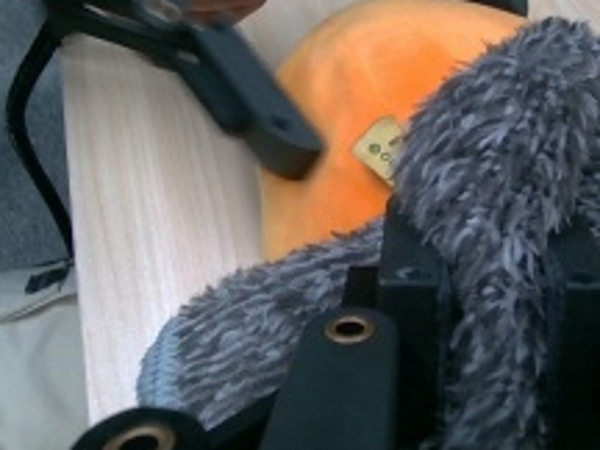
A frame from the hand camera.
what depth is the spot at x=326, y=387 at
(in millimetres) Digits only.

62

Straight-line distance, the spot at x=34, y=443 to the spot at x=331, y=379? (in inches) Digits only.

11.6

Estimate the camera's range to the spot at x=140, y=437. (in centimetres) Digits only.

6.4

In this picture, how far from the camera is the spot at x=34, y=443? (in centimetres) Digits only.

31.7

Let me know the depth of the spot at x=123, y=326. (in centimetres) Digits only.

23.3

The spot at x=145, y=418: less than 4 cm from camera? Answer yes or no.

No.

